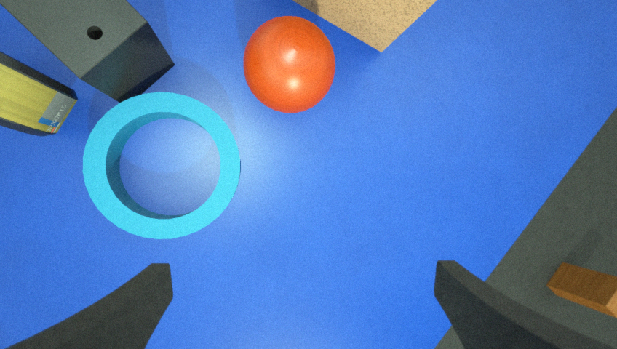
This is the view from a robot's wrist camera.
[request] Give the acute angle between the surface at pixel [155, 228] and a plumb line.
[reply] ~90°.
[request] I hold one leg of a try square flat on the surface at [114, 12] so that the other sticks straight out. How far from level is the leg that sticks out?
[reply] ~90°.
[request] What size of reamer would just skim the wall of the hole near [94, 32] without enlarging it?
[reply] ~0.3 inches.
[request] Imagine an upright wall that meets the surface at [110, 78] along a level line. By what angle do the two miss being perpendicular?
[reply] ~90°.
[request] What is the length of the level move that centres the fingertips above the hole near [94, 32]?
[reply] ~6.2 inches.
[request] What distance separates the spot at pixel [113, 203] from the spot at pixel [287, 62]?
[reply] ~6.0 inches.
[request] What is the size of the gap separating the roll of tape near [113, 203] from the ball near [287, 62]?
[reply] ~1.1 inches.
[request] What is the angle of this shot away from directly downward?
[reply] ~11°.
